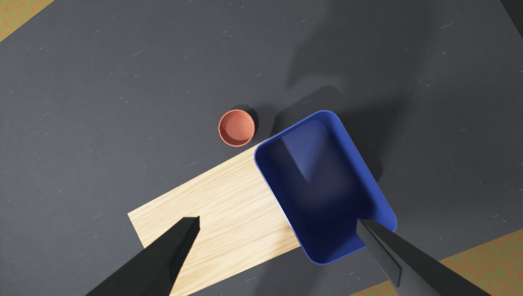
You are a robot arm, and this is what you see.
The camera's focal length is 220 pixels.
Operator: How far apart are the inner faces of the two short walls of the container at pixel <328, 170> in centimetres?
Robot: 17.9
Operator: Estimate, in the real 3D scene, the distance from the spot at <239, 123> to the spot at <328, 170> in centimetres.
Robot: 18.9
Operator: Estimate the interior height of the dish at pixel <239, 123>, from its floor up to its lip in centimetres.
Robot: 2.2
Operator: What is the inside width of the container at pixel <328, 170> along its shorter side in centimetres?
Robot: 12.0
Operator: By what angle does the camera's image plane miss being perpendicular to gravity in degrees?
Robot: 9
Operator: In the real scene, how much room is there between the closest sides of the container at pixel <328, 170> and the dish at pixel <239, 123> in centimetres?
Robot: 2.9
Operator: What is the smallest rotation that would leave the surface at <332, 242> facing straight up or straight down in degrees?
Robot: 90
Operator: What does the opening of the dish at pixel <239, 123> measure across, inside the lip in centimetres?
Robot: 6.4
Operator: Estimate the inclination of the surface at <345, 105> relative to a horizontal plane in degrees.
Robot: 0
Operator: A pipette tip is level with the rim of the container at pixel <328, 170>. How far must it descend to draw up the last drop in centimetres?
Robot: 12.2
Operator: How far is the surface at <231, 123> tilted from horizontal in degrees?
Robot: 1
